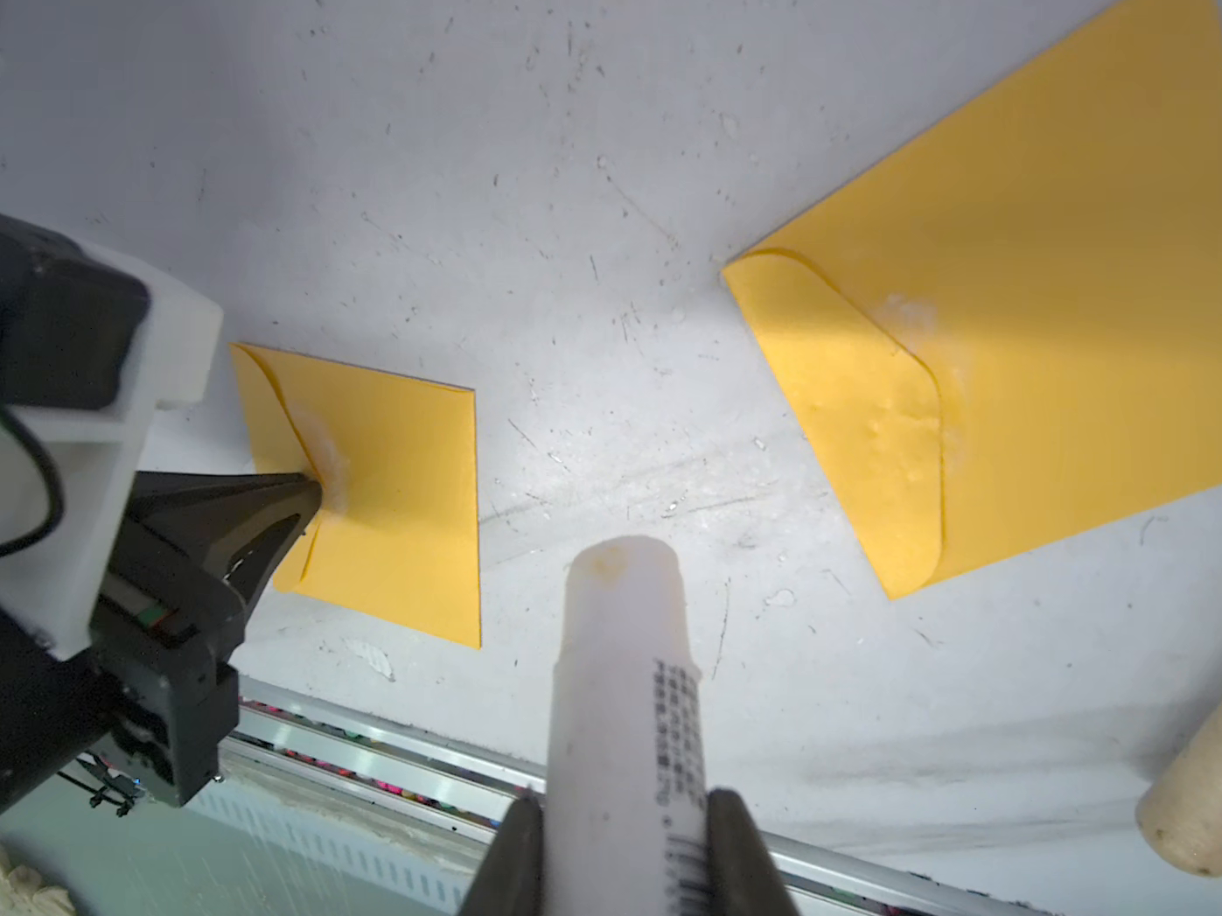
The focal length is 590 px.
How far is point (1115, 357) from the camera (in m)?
0.148
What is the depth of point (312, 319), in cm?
22.1
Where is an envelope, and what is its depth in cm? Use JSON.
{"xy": [1029, 322], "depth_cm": 15.1}
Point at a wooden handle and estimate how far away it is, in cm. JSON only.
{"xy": [1210, 796], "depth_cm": 16.0}
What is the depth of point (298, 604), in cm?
28.7
